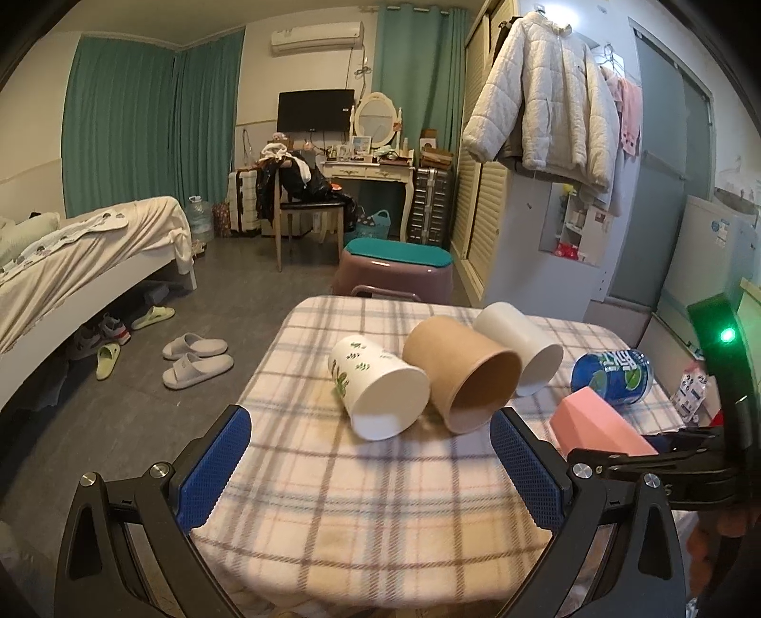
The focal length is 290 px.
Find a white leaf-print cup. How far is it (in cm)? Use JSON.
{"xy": [381, 385], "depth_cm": 21.2}
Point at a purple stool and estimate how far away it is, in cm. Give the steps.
Location: (395, 271)
Edges: (339, 264), (452, 275)
Apparent size = sqrt((452 - 339)^2 + (275 - 264)^2) = 114 px
Physical size: about 31.7 cm
Distance from the camera = focal length * physical size / apparent size = 290 * 31.7 / 114 = 80.6 cm
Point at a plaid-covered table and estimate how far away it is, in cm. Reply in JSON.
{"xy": [381, 514], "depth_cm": 17.7}
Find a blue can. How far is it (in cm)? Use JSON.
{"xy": [614, 376], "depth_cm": 22.5}
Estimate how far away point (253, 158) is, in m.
2.48
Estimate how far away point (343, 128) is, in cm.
221.1
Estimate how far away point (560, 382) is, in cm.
30.6
